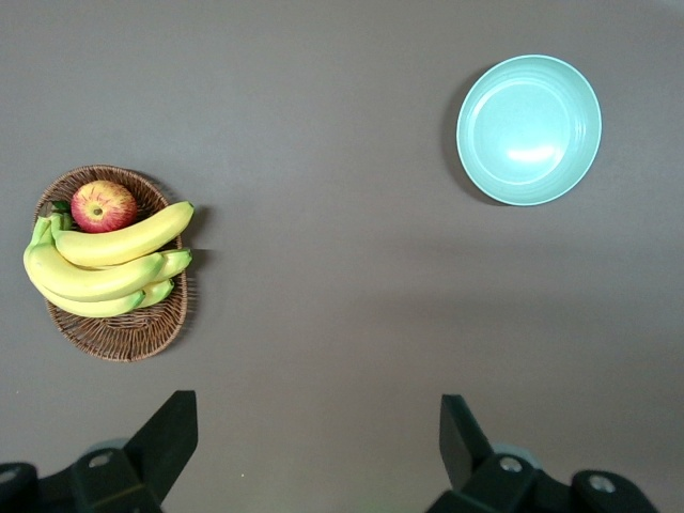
### Of two statements, 'the plate at (528, 127) is left of the centre' and 'the plate at (528, 127) is right of the centre', which is false, the second or the first?
the first

### Scanning this image left to right, as in English, would you reach the plate at (528, 127) after or before the centre?
after

